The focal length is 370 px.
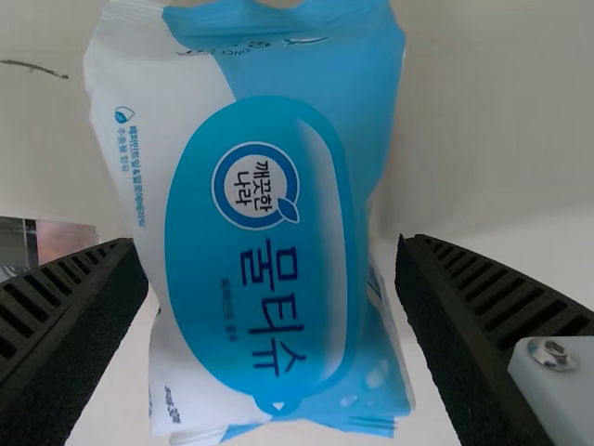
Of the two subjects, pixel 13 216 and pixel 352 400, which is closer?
pixel 352 400

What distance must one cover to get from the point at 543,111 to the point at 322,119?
0.105 meters

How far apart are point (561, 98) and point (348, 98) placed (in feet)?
0.341

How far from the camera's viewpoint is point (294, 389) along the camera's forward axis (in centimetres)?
9.9

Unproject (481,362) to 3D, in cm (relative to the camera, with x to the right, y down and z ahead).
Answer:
(3.3, 2.5, 6.5)

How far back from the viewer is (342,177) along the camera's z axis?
8.8 centimetres

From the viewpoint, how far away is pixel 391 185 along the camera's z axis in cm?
14.2

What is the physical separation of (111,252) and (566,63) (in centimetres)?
16.9

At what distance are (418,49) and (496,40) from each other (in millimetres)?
29

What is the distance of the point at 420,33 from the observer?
13.0 cm

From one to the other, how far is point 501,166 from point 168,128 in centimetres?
12.4

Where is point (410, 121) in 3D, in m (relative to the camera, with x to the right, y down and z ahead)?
(0.042, -0.038, 0.137)

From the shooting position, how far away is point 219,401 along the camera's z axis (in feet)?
0.323

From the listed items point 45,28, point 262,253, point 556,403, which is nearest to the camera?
point 556,403

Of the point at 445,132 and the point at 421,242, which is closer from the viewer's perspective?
the point at 421,242

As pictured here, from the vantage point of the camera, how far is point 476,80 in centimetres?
13.4

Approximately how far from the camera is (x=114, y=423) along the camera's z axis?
163mm

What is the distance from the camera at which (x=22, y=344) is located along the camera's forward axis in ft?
0.222

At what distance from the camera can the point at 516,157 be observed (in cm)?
14.2

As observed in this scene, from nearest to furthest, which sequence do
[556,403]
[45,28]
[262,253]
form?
[556,403], [262,253], [45,28]

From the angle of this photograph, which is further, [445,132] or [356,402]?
[445,132]

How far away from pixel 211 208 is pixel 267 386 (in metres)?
0.050

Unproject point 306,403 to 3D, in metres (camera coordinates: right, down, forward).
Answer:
(0.002, 0.050, 0.100)
